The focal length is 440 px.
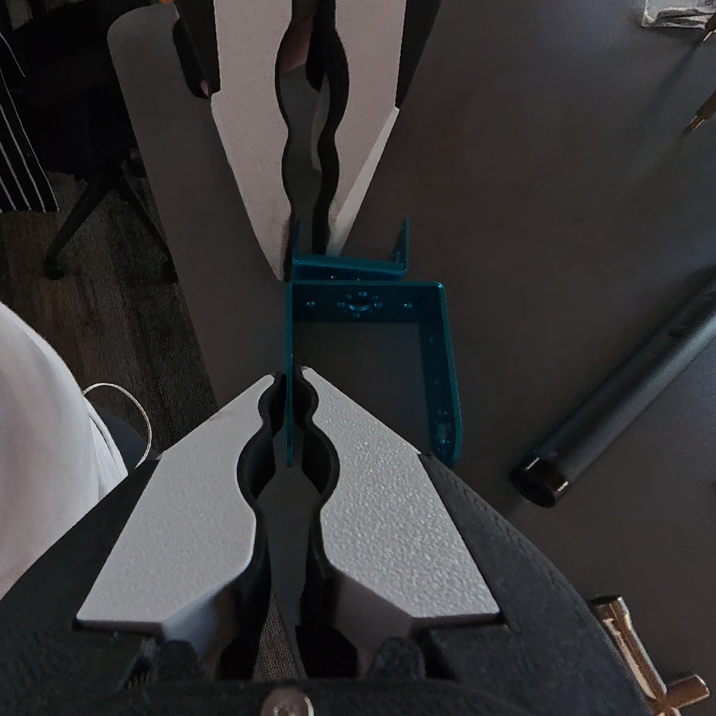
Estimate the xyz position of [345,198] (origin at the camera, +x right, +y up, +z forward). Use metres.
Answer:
(-0.006, 0.057, 0.170)

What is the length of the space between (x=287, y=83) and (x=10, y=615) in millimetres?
256

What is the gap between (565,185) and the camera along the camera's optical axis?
23.2 centimetres

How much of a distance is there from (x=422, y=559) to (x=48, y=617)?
2.32 inches

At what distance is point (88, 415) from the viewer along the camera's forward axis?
216mm

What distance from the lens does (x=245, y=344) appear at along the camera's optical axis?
0.170 meters

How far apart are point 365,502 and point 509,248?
0.525 feet

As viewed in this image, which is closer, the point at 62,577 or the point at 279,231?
the point at 62,577

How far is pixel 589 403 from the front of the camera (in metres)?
0.169

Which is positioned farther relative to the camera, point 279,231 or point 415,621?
point 279,231

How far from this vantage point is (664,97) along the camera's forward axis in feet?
0.882

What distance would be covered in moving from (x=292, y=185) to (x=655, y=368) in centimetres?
16.4

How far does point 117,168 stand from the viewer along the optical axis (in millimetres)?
1238

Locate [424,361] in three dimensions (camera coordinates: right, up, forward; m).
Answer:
(0.024, -0.003, 0.175)

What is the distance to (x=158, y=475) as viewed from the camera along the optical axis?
0.274 feet

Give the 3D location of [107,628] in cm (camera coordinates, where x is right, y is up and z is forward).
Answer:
(-3.6, -3.9, 5.4)

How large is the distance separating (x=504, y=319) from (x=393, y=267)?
5.4 centimetres

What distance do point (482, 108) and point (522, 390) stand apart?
153mm

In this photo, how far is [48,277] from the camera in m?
1.360

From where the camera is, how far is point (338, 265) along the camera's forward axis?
17.0 cm
